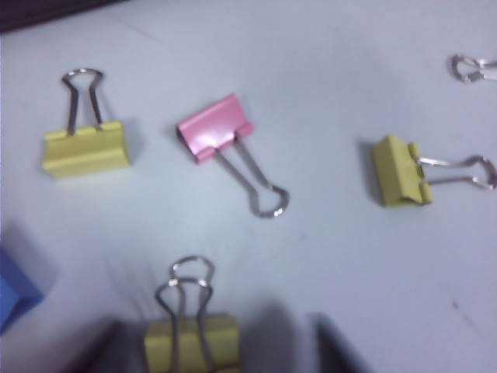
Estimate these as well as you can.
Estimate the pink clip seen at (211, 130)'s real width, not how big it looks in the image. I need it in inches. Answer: 0.6 in
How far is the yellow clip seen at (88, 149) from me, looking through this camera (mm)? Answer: 116 mm
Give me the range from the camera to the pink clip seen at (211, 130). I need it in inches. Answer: 4.9 in
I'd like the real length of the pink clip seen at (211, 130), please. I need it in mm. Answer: 25 mm
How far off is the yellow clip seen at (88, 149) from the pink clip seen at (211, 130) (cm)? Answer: 4.1 cm
